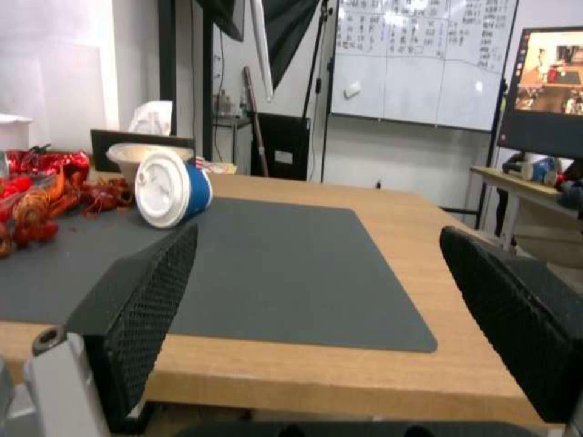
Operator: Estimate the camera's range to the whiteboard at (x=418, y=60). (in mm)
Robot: Around 2455 mm.
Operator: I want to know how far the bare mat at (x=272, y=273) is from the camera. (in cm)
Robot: Around 35.6 cm.
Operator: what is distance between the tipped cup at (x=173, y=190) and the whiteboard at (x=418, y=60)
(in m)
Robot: Around 2.568 m.
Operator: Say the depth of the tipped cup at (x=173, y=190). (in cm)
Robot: Around 42.7 cm.
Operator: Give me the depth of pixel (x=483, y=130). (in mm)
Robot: Around 2601 mm.
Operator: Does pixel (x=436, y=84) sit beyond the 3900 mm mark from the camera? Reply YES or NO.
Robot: NO.
